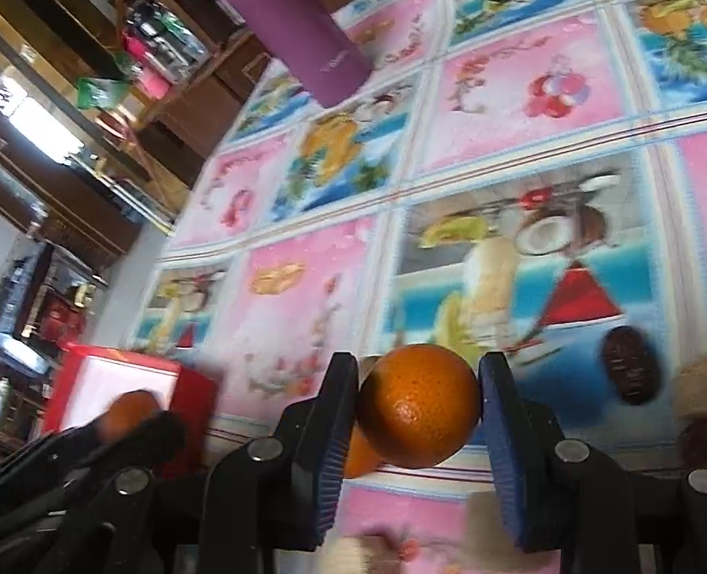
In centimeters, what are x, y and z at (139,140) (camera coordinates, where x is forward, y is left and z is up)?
(179.8, 98.7, 63.3)

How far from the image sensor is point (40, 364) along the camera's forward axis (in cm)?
295.7

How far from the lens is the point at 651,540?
0.061m

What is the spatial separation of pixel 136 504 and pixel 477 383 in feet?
0.294

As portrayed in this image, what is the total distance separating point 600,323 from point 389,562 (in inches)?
4.69

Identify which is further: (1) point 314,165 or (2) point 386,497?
(1) point 314,165

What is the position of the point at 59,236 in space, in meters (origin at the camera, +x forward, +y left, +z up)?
(3.442, 2.701, 0.396)

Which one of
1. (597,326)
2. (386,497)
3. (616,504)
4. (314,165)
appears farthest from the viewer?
(314,165)

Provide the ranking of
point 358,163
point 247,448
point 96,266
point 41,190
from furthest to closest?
point 96,266 > point 41,190 > point 358,163 > point 247,448

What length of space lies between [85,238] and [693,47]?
4247mm

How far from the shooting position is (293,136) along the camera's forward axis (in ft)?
1.368

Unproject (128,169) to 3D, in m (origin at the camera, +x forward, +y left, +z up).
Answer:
(2.070, 1.187, 0.579)

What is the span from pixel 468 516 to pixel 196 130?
1772mm

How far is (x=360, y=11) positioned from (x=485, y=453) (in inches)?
19.41

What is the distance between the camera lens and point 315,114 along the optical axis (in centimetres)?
41.3

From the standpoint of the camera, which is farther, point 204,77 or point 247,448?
point 204,77

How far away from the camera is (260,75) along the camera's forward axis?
4.588 feet

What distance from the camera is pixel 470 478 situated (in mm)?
150

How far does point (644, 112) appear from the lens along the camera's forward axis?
17.2 centimetres

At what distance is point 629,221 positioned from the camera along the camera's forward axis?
155 mm

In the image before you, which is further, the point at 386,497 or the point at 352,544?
the point at 386,497

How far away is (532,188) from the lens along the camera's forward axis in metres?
0.197

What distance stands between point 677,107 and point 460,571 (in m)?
0.222
